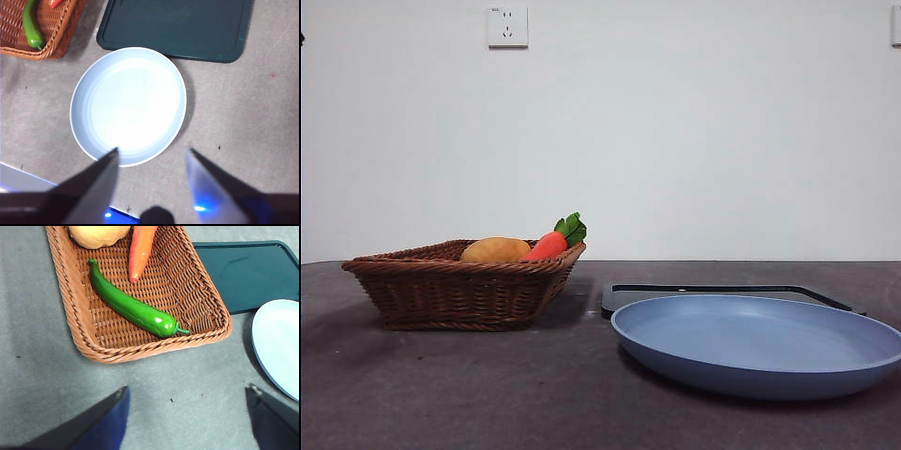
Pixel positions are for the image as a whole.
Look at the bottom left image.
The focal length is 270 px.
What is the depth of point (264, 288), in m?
0.498
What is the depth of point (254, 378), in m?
0.388
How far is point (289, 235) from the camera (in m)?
0.635
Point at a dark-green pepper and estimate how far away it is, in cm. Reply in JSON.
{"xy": [131, 307], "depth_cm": 34.1}
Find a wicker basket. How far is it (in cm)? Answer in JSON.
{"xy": [199, 291], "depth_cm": 38.4}
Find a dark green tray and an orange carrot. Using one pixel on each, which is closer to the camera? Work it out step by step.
Dark green tray: at (249, 274), depth ≈ 50.7 cm
Orange carrot: at (142, 235), depth ≈ 40.5 cm
Compare the depths: 40.5 < 50.7
Closer: orange carrot
